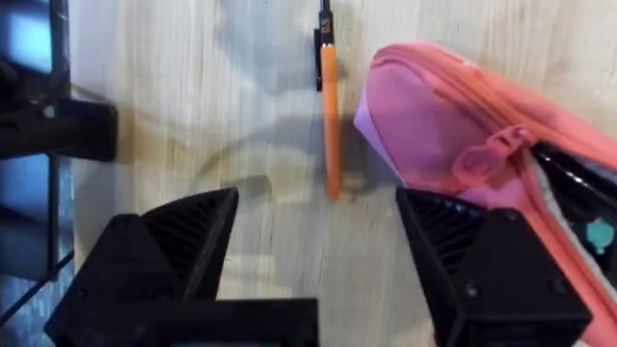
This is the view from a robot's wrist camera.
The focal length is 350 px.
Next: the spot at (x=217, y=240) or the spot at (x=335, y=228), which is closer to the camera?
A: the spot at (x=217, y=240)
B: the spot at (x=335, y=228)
A: the spot at (x=217, y=240)
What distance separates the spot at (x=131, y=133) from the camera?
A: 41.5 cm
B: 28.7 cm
B: 28.7 cm
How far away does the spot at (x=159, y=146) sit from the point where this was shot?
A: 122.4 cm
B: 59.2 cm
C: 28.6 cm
C: 28.6 cm
